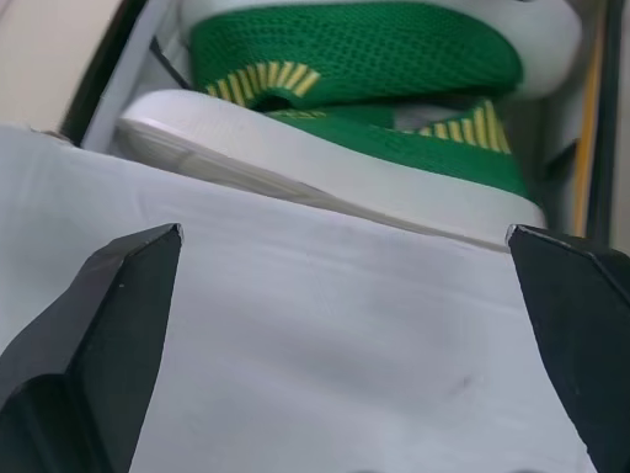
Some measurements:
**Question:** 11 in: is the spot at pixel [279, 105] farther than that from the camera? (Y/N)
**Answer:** N

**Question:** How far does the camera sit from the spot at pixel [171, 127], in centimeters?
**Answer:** Roughly 14 cm.

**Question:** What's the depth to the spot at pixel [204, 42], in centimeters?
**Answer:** That's 19 cm.

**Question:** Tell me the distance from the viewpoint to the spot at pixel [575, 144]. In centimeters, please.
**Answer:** Roughly 17 cm from the viewpoint.

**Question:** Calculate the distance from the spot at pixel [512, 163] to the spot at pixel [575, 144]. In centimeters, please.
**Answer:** Roughly 3 cm.

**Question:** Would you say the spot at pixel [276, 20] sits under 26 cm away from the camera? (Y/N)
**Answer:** Y

